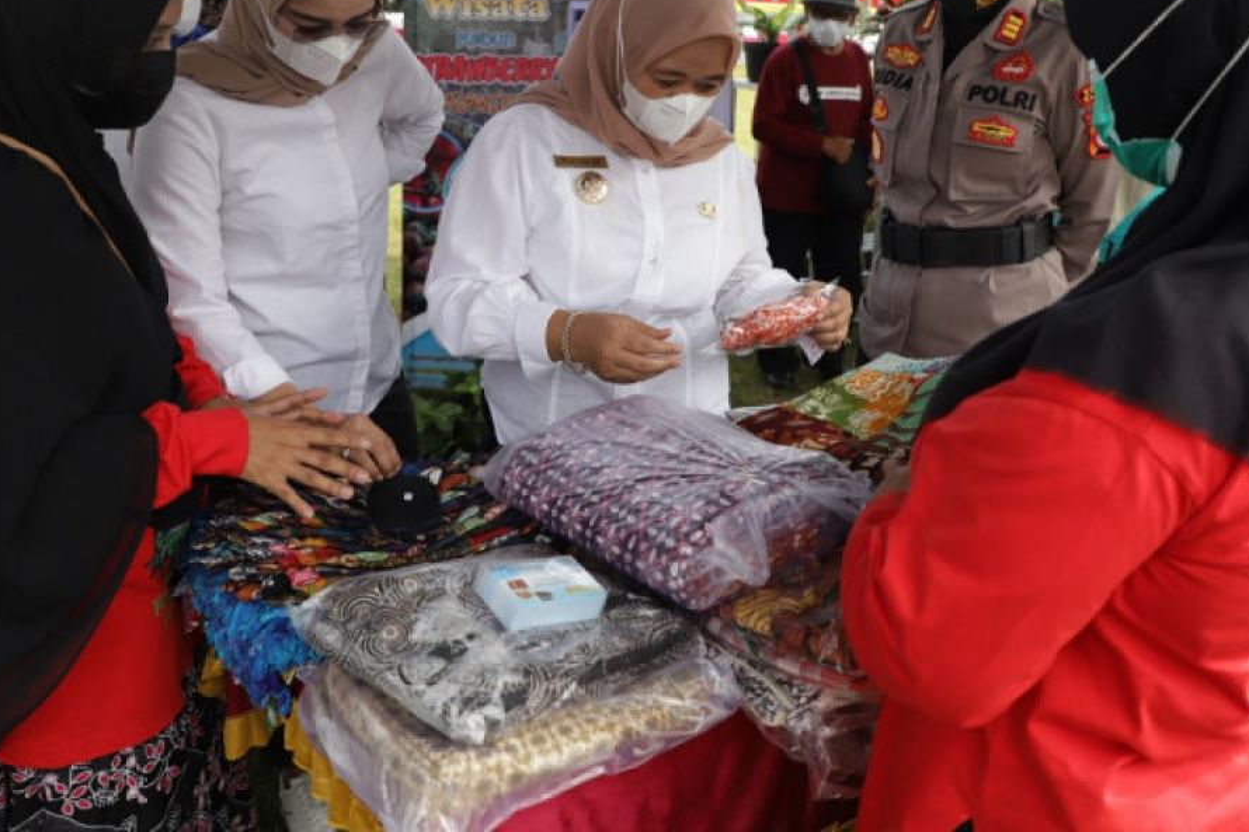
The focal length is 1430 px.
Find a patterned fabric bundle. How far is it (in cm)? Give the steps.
Position in the image: (477, 654)
Edge pixels: (299, 630), (700, 657)
Size in pixels = sqrt((700 - 299)^2 + (657 - 630)^2) = 402 px
True size ≈ 33.9 cm
Depth = focal length * true size / size in pixels = 1430 * 33.9 / 402 = 120.6 cm
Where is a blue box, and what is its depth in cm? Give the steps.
Position in the image: (540, 592)
Edge pixels: (476, 588), (604, 596)
Size in pixels = sqrt((604 - 476)^2 + (596 - 588)^2) = 128 px
True size ≈ 11.2 cm
Depth = focal length * true size / size in pixels = 1430 * 11.2 / 128 = 125.1 cm
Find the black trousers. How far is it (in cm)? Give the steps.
Position in the image: (816, 263)
Edge pixels: (796, 369), (820, 213)
Size in pixels = sqrt((820 - 796)^2 + (369 - 213)^2) = 158 px
True size ≈ 47.9 cm
Depth = focal length * true size / size in pixels = 1430 * 47.9 / 158 = 433.5 cm
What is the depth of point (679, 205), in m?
1.833
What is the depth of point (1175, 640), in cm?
107.2
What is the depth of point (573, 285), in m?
1.766
